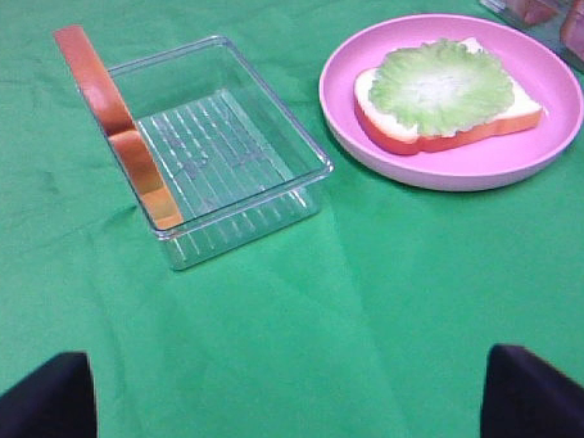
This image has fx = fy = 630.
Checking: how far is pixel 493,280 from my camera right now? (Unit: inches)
17.0 inches
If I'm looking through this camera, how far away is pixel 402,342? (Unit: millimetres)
401 millimetres
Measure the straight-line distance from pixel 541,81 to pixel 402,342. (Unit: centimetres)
28.2 centimetres
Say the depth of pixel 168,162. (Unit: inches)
20.3 inches
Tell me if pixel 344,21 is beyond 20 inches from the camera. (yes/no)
Yes
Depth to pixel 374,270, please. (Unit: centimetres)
43.8 centimetres
